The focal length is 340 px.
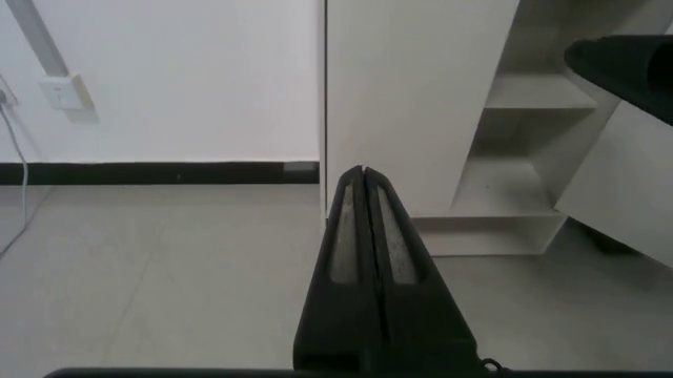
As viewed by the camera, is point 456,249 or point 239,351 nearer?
point 239,351

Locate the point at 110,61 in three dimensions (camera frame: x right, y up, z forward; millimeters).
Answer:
(-429, 253, 652)

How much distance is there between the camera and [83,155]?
0.768 metres

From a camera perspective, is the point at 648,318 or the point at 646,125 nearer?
the point at 646,125

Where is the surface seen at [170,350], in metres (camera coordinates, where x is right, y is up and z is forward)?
(-0.266, -0.257, 0.553)

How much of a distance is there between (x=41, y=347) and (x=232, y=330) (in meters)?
0.309

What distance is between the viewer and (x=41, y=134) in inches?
28.87

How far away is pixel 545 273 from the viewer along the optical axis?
0.686m

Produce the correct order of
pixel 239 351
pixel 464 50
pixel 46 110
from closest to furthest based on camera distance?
pixel 464 50, pixel 239 351, pixel 46 110

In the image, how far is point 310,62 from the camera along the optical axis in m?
0.663

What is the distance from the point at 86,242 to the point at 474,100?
2.549 ft

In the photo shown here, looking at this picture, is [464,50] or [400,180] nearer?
[464,50]

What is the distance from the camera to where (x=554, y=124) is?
0.620m

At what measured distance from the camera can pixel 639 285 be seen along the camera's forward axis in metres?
0.672

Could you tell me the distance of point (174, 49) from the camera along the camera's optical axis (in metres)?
0.645

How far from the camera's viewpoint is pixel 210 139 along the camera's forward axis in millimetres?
759

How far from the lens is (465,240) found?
2.373ft

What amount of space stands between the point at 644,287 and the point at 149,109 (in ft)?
3.489

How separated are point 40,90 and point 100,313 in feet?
1.500

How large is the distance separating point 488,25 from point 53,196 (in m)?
0.940

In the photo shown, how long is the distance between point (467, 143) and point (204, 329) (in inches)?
20.80

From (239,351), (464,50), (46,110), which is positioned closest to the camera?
(464,50)

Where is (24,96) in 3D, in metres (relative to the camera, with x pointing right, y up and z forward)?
(-0.623, 0.195, 0.683)
